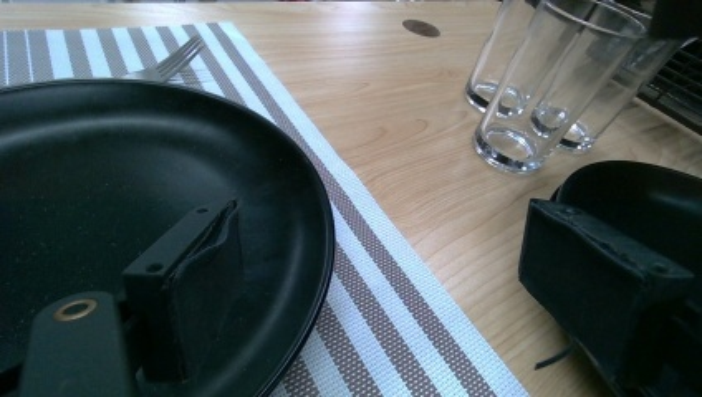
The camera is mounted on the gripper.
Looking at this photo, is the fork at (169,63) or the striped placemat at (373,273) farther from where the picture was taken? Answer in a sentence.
Depth comparison of the fork at (169,63) and the striped placemat at (373,273): the farther is the fork.
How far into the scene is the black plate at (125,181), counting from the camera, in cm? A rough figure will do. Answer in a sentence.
Seen from the camera, the black plate at (125,181) lies at a depth of 19 cm.
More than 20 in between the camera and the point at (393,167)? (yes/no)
no
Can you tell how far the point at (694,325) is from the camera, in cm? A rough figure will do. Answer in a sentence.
The point at (694,325) has a depth from the camera of 6 cm.
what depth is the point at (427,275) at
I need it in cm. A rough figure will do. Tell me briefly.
The depth of the point at (427,275) is 19 cm.
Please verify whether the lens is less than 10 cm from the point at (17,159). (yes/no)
no
